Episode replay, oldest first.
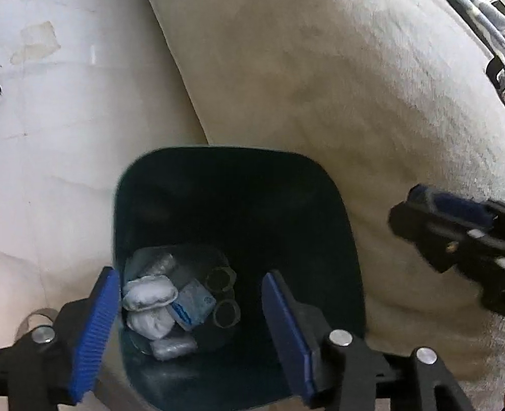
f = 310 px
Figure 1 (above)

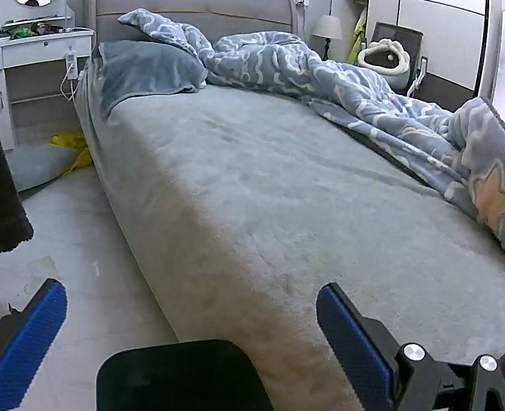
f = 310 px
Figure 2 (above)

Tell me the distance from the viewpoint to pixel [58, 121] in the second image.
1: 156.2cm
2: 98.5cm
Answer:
1
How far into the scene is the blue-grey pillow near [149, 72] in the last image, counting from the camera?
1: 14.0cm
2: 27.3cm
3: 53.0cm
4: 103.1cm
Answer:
4
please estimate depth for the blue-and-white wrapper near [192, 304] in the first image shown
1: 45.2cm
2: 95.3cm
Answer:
1
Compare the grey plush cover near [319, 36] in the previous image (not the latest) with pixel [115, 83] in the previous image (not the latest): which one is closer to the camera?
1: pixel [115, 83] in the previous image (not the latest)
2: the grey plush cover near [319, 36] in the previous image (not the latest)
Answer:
2
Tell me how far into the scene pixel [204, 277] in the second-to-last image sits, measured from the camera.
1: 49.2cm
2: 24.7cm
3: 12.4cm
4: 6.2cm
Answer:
1
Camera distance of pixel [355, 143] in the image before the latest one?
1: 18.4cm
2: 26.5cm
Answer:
2
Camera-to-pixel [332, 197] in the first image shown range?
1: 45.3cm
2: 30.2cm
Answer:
2
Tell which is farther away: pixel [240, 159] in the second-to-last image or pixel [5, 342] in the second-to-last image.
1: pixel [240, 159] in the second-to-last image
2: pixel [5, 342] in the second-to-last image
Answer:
2
